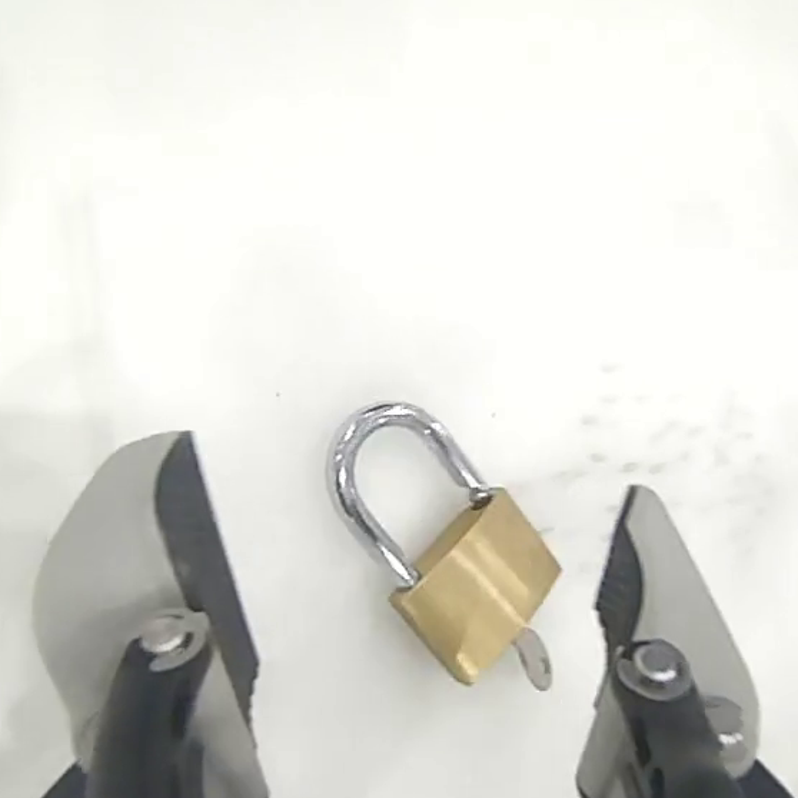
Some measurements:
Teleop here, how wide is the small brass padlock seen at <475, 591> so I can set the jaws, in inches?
About 1.7 in.

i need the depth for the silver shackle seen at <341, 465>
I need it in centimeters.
Close to 17.4 cm.

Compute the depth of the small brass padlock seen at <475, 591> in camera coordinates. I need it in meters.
Around 0.184 m.

